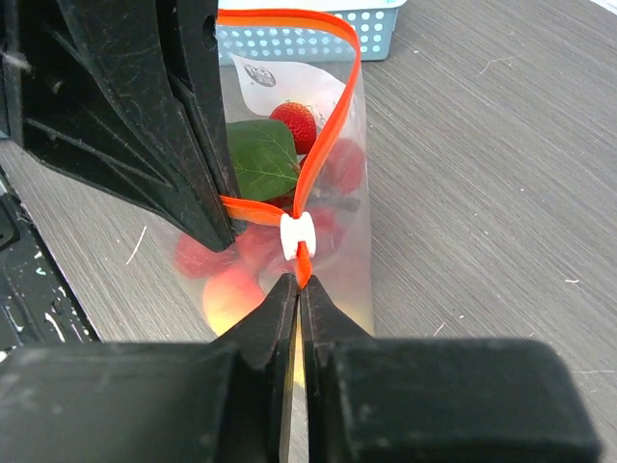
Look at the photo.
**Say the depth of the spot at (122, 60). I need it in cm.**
8.6 centimeters.

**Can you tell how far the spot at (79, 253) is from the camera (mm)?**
421 millimeters.

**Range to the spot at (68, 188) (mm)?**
452 millimeters.

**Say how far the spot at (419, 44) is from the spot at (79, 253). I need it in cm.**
47.9 centimeters.

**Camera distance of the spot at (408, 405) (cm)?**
3.1 centimeters.

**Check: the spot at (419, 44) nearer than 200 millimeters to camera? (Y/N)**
N.

